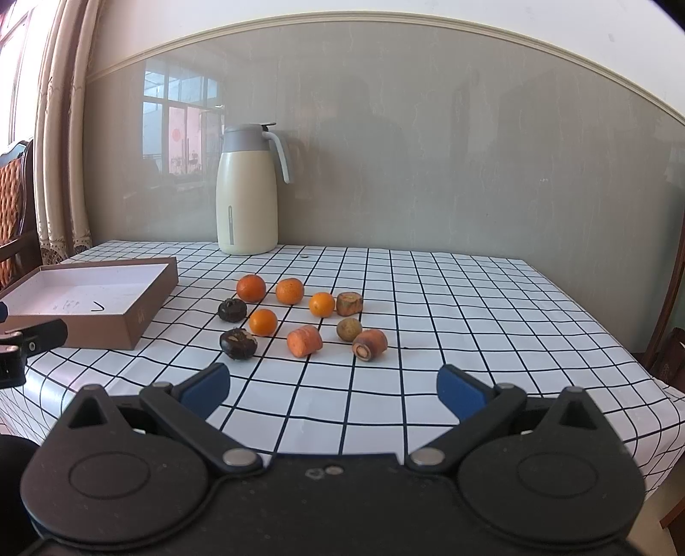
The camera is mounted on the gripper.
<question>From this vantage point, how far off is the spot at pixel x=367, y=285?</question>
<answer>519 millimeters.</answer>
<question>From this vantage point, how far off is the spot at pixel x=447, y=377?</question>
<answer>122 millimeters.</answer>
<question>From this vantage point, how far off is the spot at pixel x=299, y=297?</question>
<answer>442 millimeters.</answer>
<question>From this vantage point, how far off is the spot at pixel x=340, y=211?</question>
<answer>712 millimeters.</answer>
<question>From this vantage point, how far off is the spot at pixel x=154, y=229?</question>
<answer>785 millimeters.</answer>
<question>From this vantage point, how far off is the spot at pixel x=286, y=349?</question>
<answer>342 millimeters.</answer>
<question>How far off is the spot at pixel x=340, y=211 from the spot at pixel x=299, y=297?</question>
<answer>336 millimeters.</answer>
